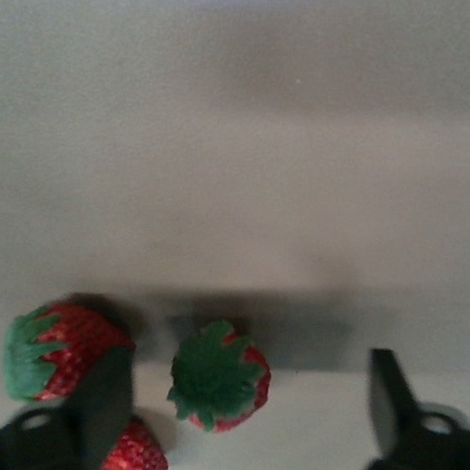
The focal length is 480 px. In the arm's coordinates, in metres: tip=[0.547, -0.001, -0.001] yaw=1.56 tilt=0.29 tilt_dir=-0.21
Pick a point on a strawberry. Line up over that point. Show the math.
Strawberry: at (221, 373)
Where the gripper would land: (254, 364)
Error right in the image ≈ -0.008 m
Error up in the image ≈ 0.011 m
Image right, in the arm's axes = (cos(yaw), sin(yaw)) = (cos(1.56), sin(1.56)) = (0.011, 1.000)
Image up, in the arm's axes = (-sin(yaw), cos(yaw)) = (-1.000, 0.011)
Move = error right · image right + error up · image up = -0.008 · (0.011, 1.000) + 0.011 · (-1.000, 0.011) = (-0.011, -0.008) m
New position = tip + move = (0.547, -0.001) + (-0.011, -0.008) = (0.536, -0.009) m
Distance to move = √((-0.011)² + (-0.008)²) = 0.014 m
Lined up already (within 0.02 m)? 0.014 < 0.02, so yes
